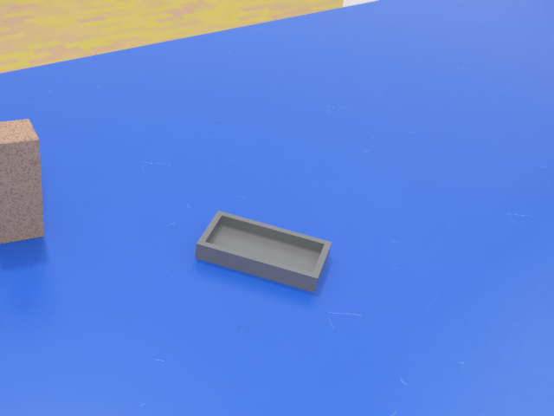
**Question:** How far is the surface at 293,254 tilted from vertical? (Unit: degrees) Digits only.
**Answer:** 90

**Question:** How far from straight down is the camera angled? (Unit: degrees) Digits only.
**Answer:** 56

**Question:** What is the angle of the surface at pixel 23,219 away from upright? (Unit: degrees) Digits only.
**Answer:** 0

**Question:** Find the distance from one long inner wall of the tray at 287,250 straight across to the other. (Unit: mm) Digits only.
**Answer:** 34

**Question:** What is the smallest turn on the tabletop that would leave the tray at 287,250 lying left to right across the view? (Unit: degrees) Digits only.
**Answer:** 16

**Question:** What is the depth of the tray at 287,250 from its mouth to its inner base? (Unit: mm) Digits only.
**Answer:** 8

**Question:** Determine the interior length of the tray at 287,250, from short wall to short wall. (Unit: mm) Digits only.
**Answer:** 76

